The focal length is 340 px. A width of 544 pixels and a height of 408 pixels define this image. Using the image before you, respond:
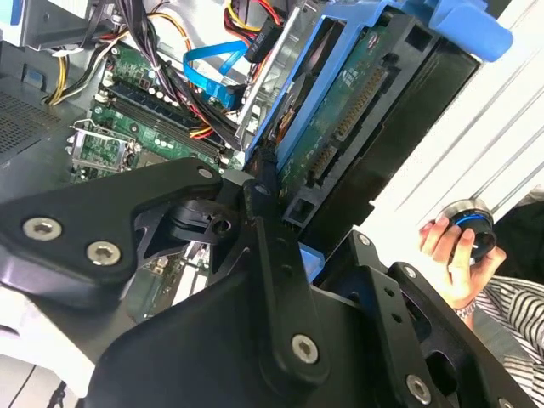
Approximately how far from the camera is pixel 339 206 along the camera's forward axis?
120 millimetres

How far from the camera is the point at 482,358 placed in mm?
88

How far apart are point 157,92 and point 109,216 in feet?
1.08

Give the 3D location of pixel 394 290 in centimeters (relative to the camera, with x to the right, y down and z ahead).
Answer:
(3.5, 2.5, 9.4)

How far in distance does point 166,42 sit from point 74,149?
0.526 feet

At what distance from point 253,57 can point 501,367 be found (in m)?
0.17

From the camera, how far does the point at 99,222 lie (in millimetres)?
71

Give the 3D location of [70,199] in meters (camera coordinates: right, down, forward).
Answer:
(-0.043, -0.001, 0.073)

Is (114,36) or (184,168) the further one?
(114,36)

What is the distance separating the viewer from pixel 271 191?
121 millimetres

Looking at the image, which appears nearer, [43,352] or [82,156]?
[43,352]

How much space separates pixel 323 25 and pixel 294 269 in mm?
130

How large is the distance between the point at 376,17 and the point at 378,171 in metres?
0.05

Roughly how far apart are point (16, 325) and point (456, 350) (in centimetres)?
10.6

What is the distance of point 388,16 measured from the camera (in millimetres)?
105

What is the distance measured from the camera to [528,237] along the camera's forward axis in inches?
27.66

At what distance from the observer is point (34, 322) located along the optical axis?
6.1cm

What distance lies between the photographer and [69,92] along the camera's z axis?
367 mm

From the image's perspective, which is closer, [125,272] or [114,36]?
[125,272]

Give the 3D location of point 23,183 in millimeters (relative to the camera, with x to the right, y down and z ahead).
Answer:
(-243, -19, 328)

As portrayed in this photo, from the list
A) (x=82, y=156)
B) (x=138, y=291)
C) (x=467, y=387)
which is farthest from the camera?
(x=138, y=291)

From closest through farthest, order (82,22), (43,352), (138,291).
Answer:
(43,352)
(82,22)
(138,291)

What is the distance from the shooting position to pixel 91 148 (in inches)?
16.16
